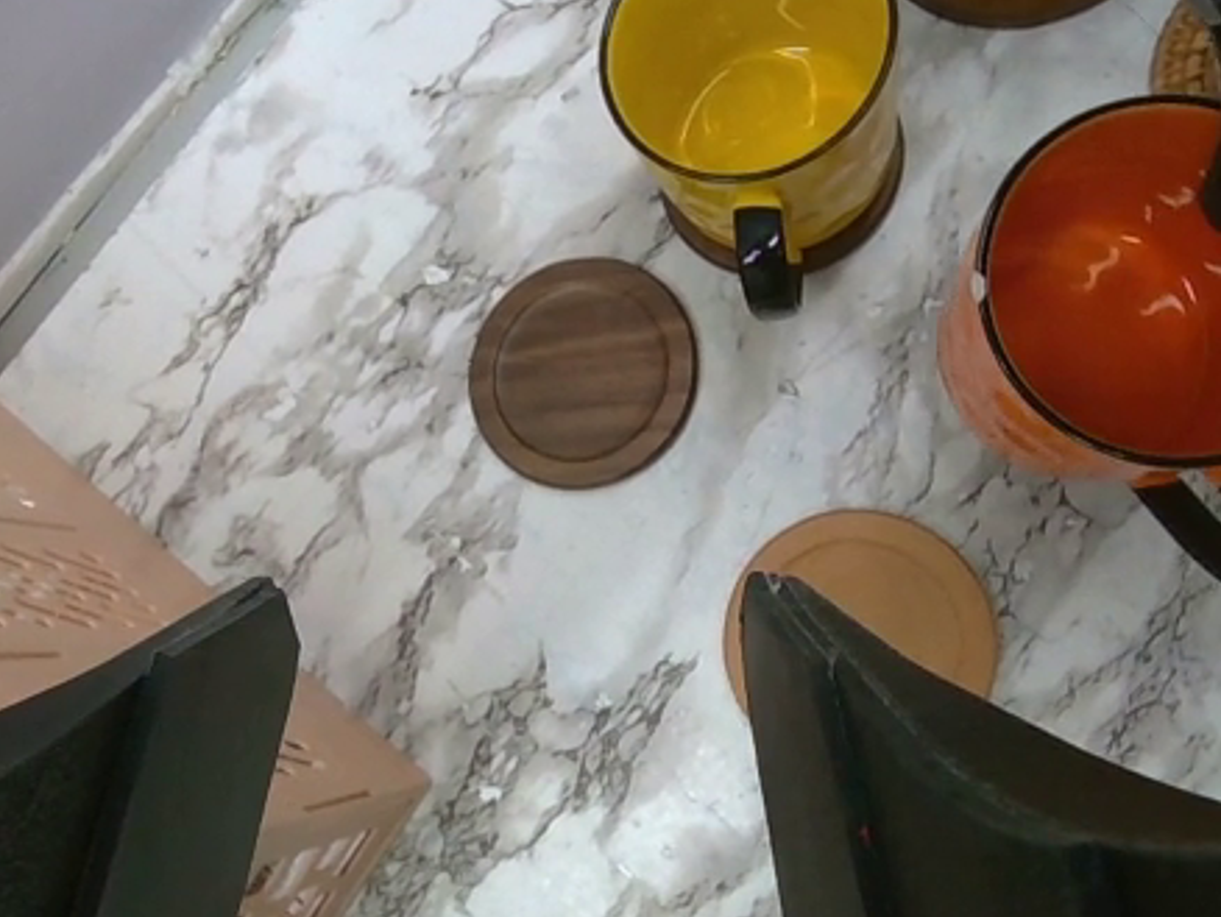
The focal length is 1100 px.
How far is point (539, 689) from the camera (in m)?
0.41
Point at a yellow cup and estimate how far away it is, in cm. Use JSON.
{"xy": [754, 29], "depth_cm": 38.4}
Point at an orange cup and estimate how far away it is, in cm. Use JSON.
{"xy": [1130, 344], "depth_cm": 31.9}
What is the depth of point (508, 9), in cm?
45.7
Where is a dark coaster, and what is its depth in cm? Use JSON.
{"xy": [586, 349], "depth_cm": 41.6}
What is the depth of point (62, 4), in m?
0.46
